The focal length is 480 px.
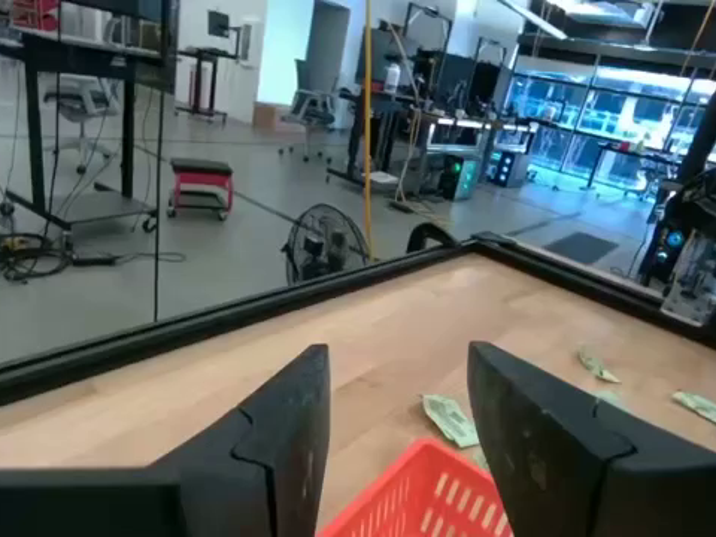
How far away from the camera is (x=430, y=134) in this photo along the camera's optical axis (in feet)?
16.278

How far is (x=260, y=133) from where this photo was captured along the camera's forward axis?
6.014m

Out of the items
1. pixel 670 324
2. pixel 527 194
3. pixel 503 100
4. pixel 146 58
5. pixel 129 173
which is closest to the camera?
pixel 670 324

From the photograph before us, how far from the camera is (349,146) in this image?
521.9 centimetres

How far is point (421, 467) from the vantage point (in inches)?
10.08

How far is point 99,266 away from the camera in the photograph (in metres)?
2.351

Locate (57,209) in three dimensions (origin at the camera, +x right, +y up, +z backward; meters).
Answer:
(-1.622, 0.318, -2.566)

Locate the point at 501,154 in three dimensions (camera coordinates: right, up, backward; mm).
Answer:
(1696, 1348, -5732)

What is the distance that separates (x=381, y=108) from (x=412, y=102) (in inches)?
13.23

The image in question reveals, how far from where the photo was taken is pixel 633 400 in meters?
0.462

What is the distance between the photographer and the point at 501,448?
8.8cm

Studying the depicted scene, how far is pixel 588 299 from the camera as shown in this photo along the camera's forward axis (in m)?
0.704

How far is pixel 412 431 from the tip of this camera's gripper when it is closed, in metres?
0.266

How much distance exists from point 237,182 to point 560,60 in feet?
12.096

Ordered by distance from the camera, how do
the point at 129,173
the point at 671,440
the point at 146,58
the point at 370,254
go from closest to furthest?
the point at 671,440 < the point at 370,254 < the point at 146,58 < the point at 129,173

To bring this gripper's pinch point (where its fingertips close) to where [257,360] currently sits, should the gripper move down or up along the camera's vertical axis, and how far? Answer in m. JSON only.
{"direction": "down", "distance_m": 0.056}

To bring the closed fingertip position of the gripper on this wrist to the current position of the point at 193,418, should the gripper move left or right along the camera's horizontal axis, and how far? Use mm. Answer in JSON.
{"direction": "left", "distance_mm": 120}

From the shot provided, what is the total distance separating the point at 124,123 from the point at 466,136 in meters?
3.826

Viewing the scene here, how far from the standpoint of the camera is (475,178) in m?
5.505

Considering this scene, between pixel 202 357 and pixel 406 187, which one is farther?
pixel 406 187

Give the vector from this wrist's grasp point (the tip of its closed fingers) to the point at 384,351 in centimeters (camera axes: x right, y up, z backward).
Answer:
(1.6, -5.8, -34.5)

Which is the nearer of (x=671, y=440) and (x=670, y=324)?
(x=671, y=440)

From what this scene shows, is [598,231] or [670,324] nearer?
[670,324]

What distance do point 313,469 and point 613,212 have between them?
6120 millimetres

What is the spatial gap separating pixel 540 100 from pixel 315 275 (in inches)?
178.45

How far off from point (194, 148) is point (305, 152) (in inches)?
52.14

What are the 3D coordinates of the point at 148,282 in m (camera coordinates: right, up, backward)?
(-1.006, -0.068, -2.295)
